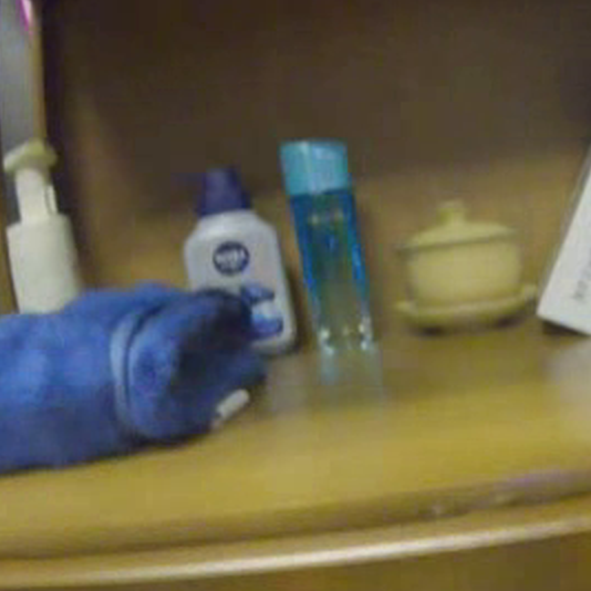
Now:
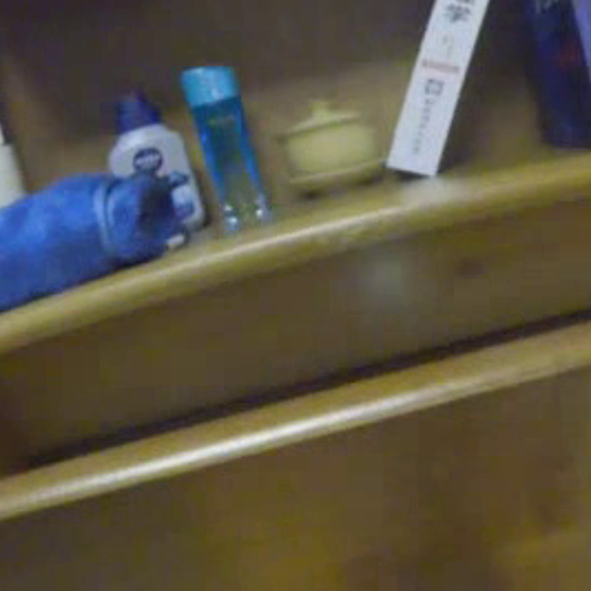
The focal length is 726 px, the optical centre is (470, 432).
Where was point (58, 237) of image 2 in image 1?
[55, 395]
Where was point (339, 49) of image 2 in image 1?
[489, 133]
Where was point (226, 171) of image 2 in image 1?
[327, 285]
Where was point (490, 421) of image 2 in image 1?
moved
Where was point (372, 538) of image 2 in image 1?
moved
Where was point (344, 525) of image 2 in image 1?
moved
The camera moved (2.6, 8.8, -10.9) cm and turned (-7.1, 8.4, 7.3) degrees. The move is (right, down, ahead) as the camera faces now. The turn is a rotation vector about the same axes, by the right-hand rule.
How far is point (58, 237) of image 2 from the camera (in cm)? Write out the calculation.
Same point in image 1: (55, 395)
Lens distortion: too large to triangulate
Depth ≈ 30.0 cm
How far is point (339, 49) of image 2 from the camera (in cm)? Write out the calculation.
Same point in image 1: (489, 133)
Lens distortion: too large to triangulate
Depth ≈ 53.1 cm
